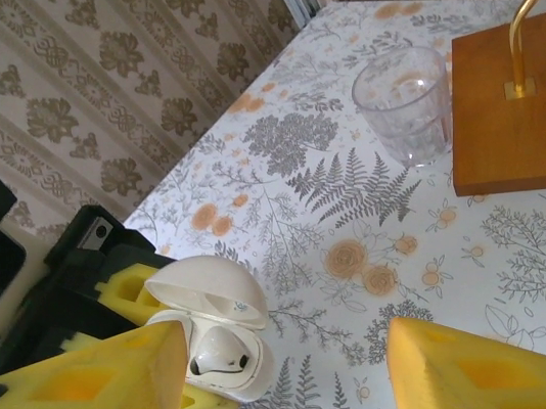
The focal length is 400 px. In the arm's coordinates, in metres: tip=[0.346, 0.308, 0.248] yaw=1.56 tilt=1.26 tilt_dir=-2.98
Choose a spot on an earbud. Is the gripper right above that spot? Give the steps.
Earbud: pixel (221, 353)
Going straight down, the gripper lands: below the image
Error right in the image ≈ -0.034 m
Error up in the image ≈ 0.011 m
Image right, in the arm's axes = (cos(yaw), sin(yaw)) = (cos(1.56), sin(1.56)) = (0.011, 1.000)
Image up, in the arm's axes = (-sin(yaw), cos(yaw)) = (-1.000, 0.011)
Move = error right × image right + error up × image up = -0.034 × (0.011, 1.000) + 0.011 × (-1.000, 0.011) = (-0.011, -0.034) m
New position = tip + move = (0.346, 0.308) + (-0.011, -0.034) = (0.335, 0.274) m
Distance to move = √((-0.011)² + (-0.034)²) = 0.036 m
Lined up (within 0.02 m)? 0.036 ≥ 0.02, so no
